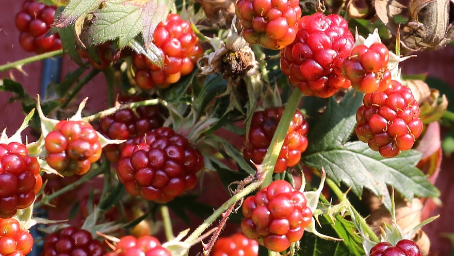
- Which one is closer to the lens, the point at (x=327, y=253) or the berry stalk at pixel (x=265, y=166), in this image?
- The berry stalk at pixel (x=265, y=166)
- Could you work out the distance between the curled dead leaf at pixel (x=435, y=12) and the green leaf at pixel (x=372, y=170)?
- About 5 cm
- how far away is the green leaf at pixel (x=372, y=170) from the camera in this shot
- About 24 cm
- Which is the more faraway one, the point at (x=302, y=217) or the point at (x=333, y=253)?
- The point at (x=333, y=253)
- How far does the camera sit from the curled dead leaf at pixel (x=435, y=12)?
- About 22 cm
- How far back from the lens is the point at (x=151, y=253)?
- About 17 cm
